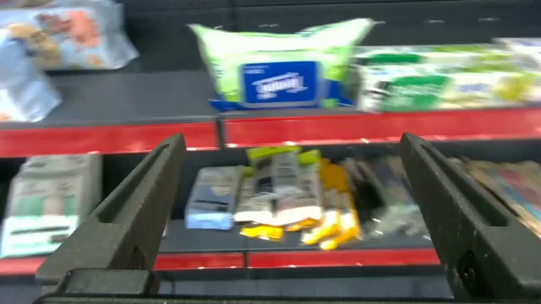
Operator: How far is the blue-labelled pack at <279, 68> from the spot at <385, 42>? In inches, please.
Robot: Roughly 12.9 inches in a straight line.
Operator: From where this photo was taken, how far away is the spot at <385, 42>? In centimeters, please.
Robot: About 55.0 centimeters.
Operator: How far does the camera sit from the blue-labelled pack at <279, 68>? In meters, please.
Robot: Looks like 0.333 meters.
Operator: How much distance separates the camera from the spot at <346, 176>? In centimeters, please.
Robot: 76.1 centimeters, roughly.
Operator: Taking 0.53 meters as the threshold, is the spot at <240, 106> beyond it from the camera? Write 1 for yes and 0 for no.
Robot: 0
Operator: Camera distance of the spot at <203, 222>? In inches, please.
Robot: I'd say 28.2 inches.
